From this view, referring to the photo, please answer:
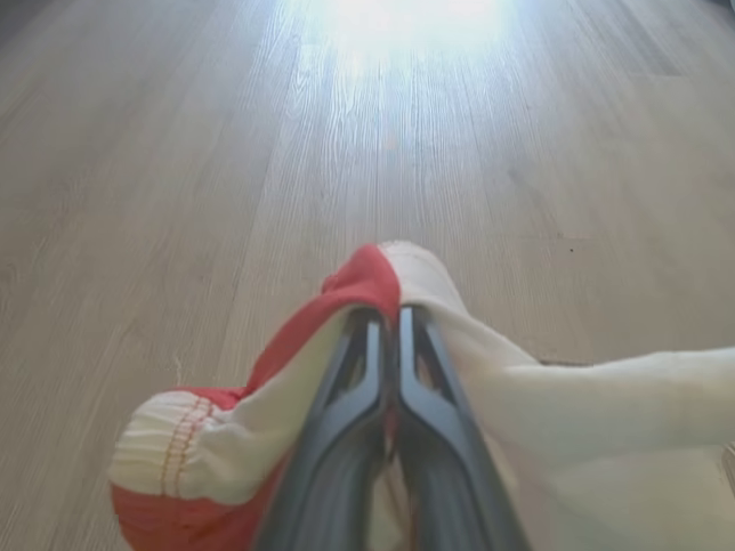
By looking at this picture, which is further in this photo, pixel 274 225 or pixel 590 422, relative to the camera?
pixel 274 225

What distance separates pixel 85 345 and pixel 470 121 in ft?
2.496

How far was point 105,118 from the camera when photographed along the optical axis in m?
1.035

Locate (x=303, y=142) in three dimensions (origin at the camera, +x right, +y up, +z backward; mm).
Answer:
(-116, 239, -1002)

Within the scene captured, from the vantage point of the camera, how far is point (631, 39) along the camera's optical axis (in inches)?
54.39

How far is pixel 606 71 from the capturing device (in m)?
1.256

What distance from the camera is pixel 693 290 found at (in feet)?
2.586

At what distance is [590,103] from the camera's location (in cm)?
114.6

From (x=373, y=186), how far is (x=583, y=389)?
83.6cm

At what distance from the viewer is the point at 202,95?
1098 mm

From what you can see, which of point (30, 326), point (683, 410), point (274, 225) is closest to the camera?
point (683, 410)

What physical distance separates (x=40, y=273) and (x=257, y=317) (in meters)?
0.306

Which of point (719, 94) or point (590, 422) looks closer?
point (590, 422)

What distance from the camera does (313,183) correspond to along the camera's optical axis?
925 mm

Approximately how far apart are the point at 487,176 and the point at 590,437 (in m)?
0.888

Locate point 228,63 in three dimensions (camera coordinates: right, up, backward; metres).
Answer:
(-0.295, 0.452, -1.193)

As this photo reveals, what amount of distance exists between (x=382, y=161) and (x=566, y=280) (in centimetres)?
37.7

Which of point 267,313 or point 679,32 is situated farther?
point 679,32

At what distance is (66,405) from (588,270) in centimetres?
69.3

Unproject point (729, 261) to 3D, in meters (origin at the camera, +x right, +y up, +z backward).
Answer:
(0.563, 0.021, -0.832)

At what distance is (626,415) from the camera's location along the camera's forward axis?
0.346 ft

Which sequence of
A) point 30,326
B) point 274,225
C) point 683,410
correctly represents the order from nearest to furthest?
point 683,410
point 30,326
point 274,225

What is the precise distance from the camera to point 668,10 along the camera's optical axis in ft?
5.055
